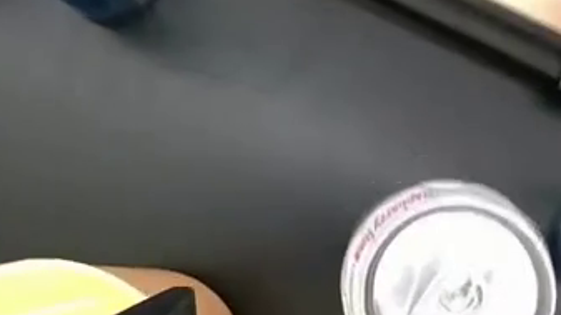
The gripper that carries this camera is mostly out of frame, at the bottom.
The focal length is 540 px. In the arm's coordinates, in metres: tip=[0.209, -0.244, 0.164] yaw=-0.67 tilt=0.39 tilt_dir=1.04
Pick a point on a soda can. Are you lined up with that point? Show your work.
Soda can: pixel (448, 289)
Where the gripper would land: (375, 289)
Gap right in the image ≈ 0.020 m
Gap up in the image ≈ 0.001 m
Image right, in the arm's axes = (cos(yaw), sin(yaw)) = (cos(-0.67), sin(-0.67)) = (0.784, -0.621)
Image up, in the arm's axes = (-sin(yaw), cos(yaw)) = (0.621, 0.784)
Move = gap right × image right + gap up × image up = 0.020 × (0.784, -0.621) + 0.001 × (0.621, 0.784) = (0.016, -0.012) m
New position = tip + move = (0.209, -0.244) + (0.016, -0.012) = (0.225, -0.256) m
Distance to move = √(0.016² + (-0.012)²) = 0.02000 m
Lined up (within 0.02 m)? 0.02000 ≥ 0.02, so no
